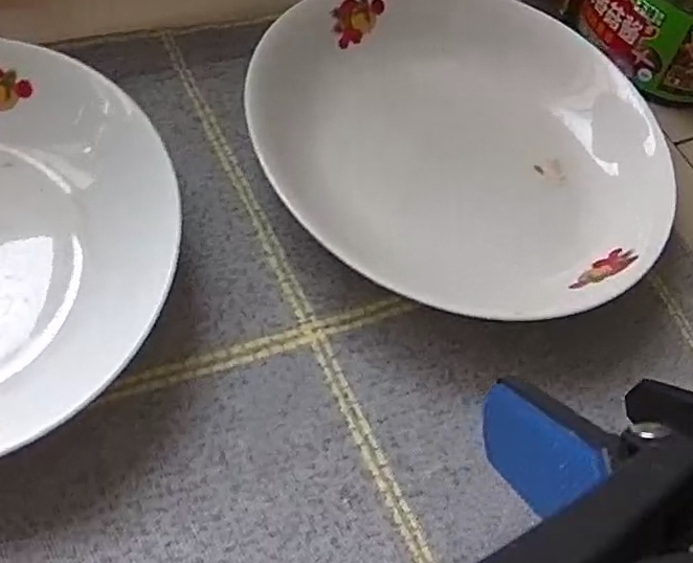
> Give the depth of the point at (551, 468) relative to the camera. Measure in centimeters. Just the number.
12.1
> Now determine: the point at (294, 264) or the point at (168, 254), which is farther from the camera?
point at (294, 264)
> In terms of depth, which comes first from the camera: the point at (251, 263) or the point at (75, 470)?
point at (75, 470)
